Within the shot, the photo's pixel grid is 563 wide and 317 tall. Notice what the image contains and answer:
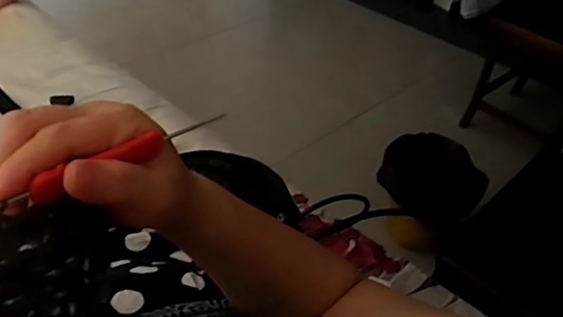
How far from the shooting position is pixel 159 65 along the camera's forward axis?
2.157 meters

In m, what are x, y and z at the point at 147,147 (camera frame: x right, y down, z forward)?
(-0.066, -0.005, 0.269)

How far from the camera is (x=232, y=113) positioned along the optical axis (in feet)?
7.263

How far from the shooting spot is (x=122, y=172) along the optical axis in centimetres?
24.8

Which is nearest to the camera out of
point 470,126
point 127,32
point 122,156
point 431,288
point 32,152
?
point 32,152

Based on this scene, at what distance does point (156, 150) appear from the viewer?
0.898ft

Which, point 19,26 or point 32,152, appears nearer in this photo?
point 32,152

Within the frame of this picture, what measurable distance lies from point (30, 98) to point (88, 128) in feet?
2.531

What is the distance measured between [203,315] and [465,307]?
0.403 m

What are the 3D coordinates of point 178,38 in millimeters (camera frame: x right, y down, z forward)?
(-404, -469, 2154)

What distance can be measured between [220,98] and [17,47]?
48.68 inches

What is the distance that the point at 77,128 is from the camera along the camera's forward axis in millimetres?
247

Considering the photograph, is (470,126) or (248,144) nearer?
(470,126)

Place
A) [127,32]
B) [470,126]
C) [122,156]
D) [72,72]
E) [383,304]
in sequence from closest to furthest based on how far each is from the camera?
[122,156], [383,304], [72,72], [470,126], [127,32]

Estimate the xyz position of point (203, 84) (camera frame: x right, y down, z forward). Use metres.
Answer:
(-0.314, -0.298, 2.222)

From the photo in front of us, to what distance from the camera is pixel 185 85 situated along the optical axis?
2198mm

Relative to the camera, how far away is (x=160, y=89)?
7.130 feet

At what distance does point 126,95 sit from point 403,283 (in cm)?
56.8

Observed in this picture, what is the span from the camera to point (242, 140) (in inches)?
87.49

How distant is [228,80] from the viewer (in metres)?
2.232

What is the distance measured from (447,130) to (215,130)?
917 millimetres

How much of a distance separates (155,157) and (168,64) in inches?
77.10

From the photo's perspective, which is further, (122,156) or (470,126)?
(470,126)
